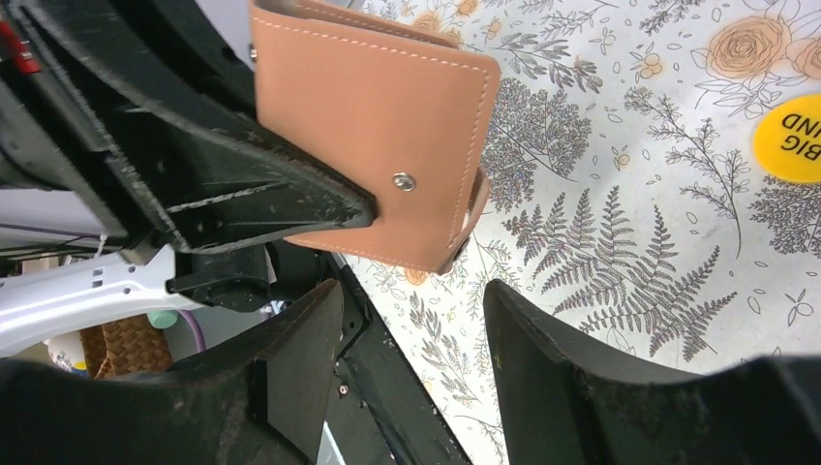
the card holder at (375,94) depth from viewpoint: 0.132 metres
side offset the round yellow disc at (788,131): 0.212 metres right
TCP lateral offset to the card holder at (375,94): 0.012 metres left
